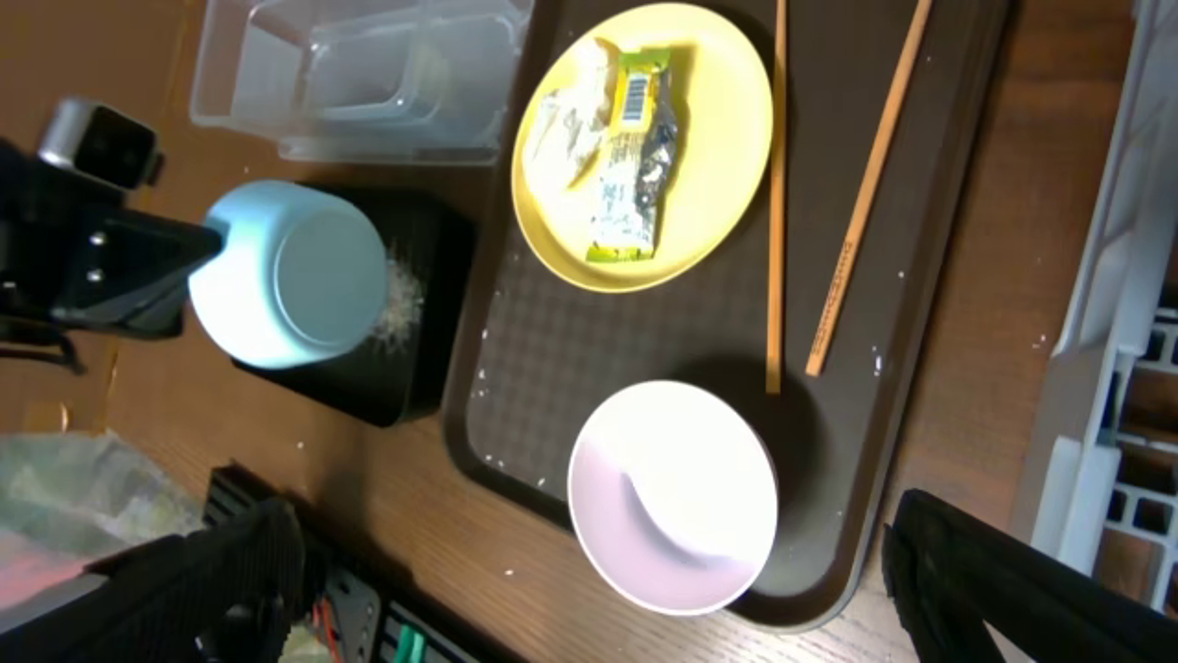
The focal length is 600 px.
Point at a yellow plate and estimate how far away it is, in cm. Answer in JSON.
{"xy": [722, 94], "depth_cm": 35.4}
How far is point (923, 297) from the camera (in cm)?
29.3
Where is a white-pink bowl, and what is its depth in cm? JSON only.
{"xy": [672, 481], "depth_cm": 35.0}
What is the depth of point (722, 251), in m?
0.354
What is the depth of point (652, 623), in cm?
35.7
